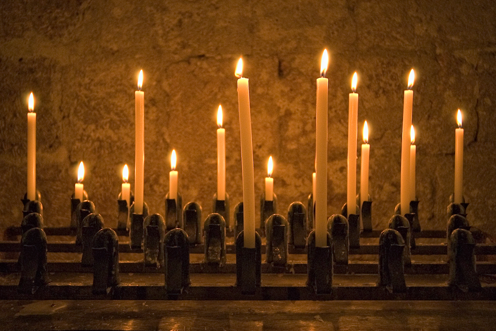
* **point-to-point distance the candle at (321,157)–the metal candle holder at (248,264) (inches):** 5.7
* **the candle at (321,157) depth from viewpoint (inches):** 29.8
* **the candle base at (176,262) camera depth (inches):** 30.4
* **viewer distance to the metal candle holder at (248,264) (inches):** 30.4
* **distance camera to pixel (182,280) (inches):** 30.4
* **camera-to-pixel (170,264) distance (inches):** 30.4
* **pixel (152,238) range from camera (inches):** 33.9
